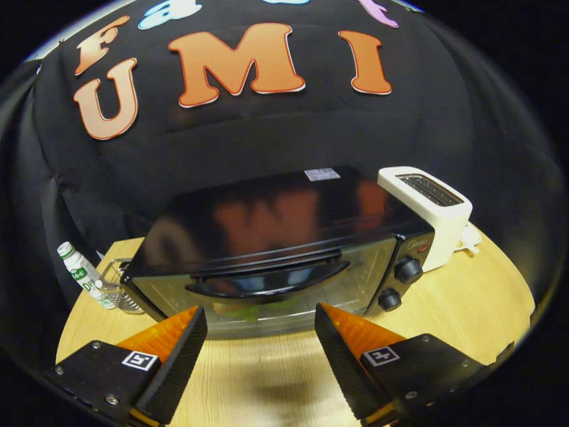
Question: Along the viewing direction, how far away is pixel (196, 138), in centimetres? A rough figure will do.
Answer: Approximately 53 cm

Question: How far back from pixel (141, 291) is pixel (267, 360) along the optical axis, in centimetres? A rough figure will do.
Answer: Approximately 7 cm

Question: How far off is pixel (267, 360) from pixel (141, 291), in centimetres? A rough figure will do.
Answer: Approximately 20 cm

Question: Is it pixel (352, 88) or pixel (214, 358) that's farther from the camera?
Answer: Pixel (352, 88)

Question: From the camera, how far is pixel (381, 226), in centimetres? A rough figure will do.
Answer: Approximately 19 cm

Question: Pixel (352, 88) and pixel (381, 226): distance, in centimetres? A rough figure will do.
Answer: Approximately 56 cm

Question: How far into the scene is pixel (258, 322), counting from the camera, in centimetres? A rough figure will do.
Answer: Approximately 23 cm

